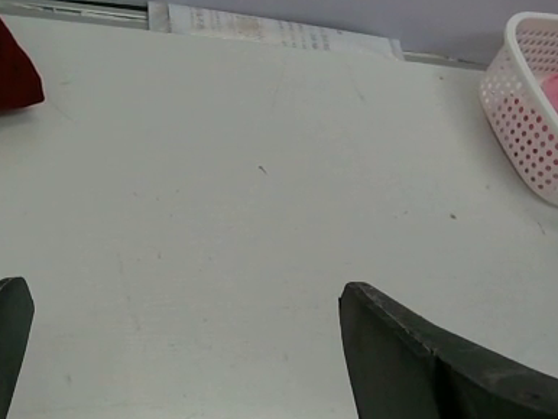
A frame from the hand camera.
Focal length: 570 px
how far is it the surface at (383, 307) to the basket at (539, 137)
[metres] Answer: 0.582 m
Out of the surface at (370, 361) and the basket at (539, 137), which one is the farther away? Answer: the basket at (539, 137)
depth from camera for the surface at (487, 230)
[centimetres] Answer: 60.9 cm
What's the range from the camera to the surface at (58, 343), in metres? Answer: 0.381 m
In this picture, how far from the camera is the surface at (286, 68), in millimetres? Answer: 627 mm
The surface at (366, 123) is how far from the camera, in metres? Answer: 0.627 m
